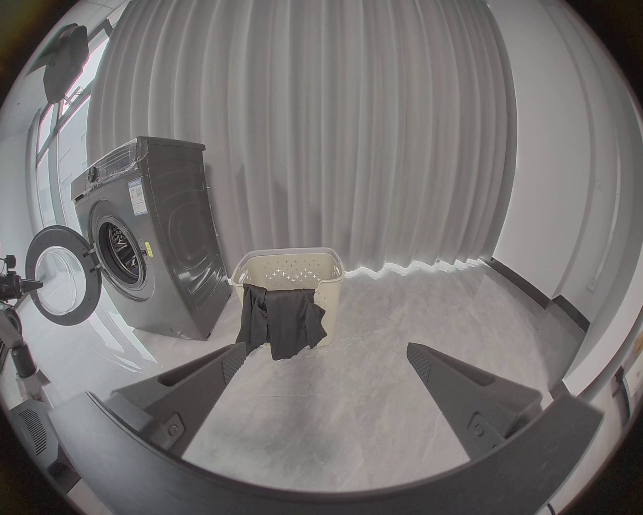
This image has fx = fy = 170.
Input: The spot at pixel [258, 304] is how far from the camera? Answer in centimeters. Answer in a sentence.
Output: The spot at pixel [258, 304] lies at roughly 50.5cm from the camera.
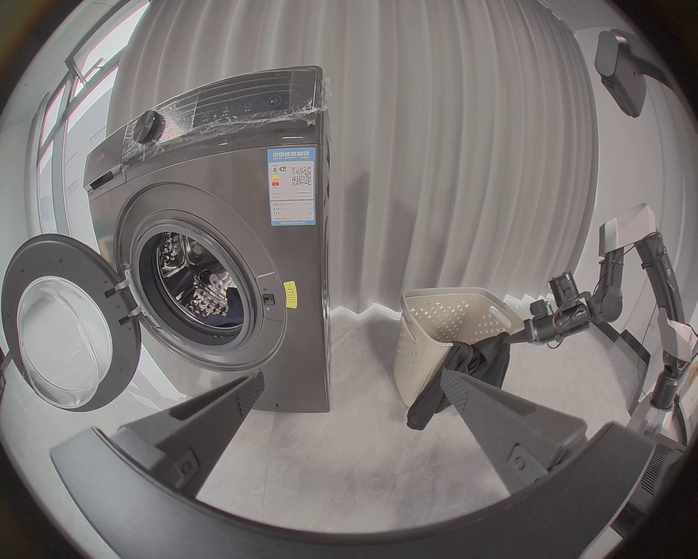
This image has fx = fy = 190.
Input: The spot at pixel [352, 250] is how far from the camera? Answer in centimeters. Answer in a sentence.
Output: The spot at pixel [352, 250] lies at roughly 90.4cm from the camera.
